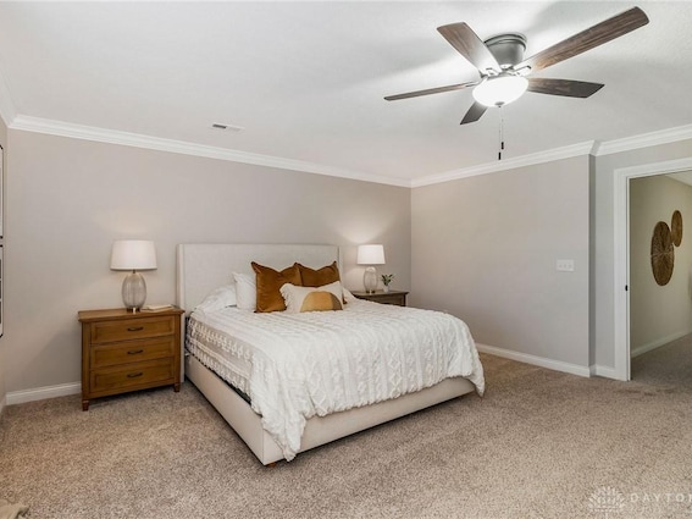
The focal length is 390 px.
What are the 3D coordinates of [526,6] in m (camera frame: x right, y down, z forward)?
(0.84, -1.18, 1.87)

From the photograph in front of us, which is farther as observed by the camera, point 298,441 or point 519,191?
point 519,191

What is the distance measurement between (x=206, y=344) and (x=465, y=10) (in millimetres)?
2923

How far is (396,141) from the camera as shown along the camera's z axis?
3.94 metres

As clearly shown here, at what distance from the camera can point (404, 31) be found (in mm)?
2054

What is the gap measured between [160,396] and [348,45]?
317cm

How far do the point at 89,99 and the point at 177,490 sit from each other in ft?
9.01

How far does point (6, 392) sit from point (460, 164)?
16.8 feet

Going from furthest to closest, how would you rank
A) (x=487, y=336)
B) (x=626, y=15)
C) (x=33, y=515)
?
(x=487, y=336)
(x=33, y=515)
(x=626, y=15)

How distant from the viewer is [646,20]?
5.18ft

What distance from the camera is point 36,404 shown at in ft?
10.5

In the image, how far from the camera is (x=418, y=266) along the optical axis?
19.5 ft

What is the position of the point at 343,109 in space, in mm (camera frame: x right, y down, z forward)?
(-23, -1183, 3103)

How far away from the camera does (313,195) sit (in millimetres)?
4977

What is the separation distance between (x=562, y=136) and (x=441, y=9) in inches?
101

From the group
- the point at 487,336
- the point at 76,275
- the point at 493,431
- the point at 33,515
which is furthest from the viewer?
the point at 487,336

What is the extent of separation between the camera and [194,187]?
4.09 meters

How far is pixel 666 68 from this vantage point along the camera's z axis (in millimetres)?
2496

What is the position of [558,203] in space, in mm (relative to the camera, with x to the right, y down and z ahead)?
(2314, -613, 4381)

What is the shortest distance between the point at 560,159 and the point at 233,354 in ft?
12.8

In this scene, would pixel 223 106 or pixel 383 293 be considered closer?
pixel 223 106

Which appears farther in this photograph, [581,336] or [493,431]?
[581,336]

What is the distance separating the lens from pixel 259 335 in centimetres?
270
